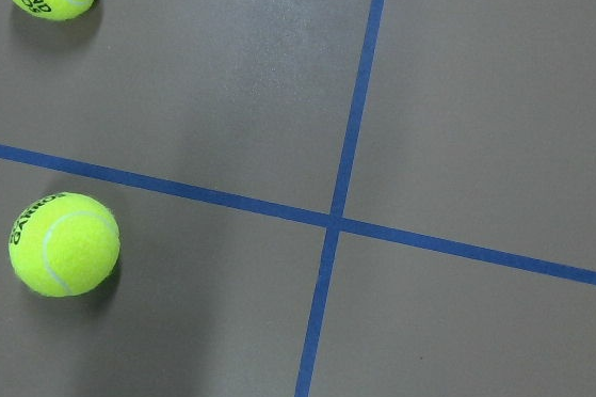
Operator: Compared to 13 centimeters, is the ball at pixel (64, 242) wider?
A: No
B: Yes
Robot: A: No
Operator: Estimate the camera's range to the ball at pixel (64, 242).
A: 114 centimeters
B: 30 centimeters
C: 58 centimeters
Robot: B: 30 centimeters
